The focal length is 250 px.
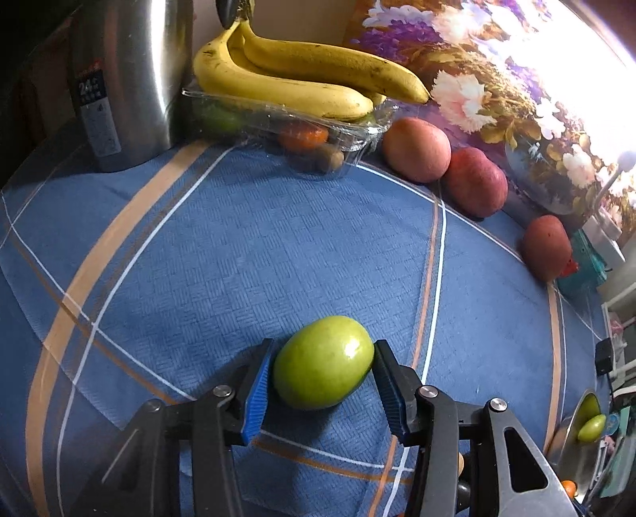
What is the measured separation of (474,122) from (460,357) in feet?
0.84

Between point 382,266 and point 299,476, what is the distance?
5.53 inches

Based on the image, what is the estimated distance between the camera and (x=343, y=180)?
19.3 cm

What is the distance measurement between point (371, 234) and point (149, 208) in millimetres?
168

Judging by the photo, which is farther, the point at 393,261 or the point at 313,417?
the point at 393,261

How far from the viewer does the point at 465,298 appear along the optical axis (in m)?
0.17

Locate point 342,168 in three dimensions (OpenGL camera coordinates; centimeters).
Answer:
(1.7, 9.7, -19.6)

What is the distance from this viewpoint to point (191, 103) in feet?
0.50

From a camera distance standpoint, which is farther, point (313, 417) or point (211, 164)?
point (211, 164)

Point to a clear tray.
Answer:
(278, 127)

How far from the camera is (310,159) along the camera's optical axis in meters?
0.18

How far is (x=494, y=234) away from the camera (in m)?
0.22

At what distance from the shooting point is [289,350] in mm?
102

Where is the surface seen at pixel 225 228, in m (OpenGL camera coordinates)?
(-0.063, 0.034, -0.149)

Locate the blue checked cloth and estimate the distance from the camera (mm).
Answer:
(239, 239), 148 mm

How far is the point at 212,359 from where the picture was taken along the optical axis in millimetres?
113

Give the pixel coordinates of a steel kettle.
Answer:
(130, 79)

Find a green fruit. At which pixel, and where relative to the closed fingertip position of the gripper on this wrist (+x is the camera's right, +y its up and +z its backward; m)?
(323, 362), offset (0.001, 0.001, 0.036)

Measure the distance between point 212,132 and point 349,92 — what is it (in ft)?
0.42

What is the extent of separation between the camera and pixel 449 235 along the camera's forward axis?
19.6cm

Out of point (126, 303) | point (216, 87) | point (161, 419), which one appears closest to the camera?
point (161, 419)
